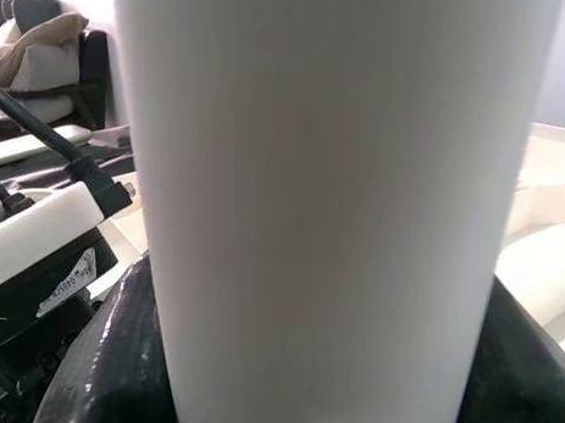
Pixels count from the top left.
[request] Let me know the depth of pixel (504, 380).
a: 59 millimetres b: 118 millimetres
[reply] a
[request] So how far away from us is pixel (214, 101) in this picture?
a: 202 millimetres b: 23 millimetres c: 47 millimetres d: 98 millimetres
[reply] c
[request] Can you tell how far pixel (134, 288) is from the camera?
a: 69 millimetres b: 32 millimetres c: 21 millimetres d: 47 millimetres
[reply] a
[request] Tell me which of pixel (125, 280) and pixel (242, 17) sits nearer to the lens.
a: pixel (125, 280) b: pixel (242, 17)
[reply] b
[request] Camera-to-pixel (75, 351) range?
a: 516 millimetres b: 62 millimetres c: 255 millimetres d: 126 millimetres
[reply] b
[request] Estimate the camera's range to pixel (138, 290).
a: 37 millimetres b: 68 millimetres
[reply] b
